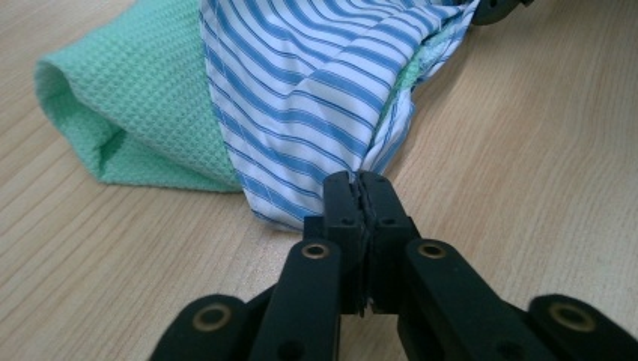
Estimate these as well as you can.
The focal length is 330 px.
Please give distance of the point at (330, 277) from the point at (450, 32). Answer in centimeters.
10.7 centimeters
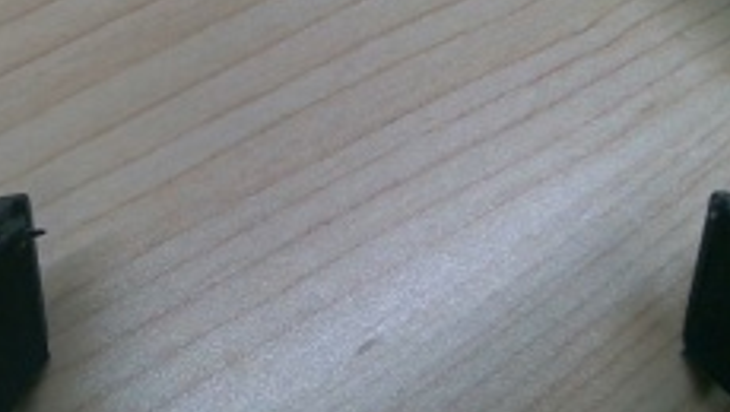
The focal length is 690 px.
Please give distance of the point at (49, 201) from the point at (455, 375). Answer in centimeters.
6.7 centimeters
